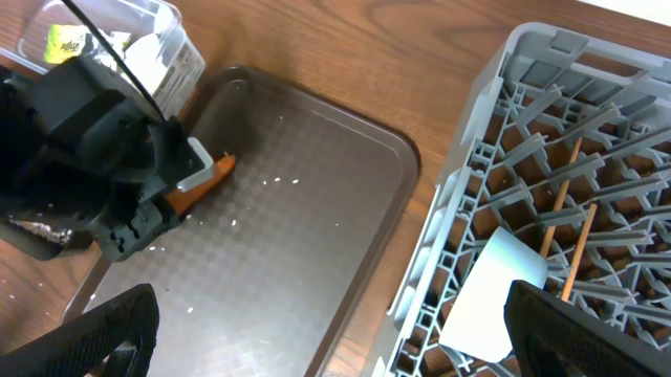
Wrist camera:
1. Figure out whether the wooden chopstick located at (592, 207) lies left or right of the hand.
Right
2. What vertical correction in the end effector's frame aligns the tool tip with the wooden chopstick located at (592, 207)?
3.8 inches down
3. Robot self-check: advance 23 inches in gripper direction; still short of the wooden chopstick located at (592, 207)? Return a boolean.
False
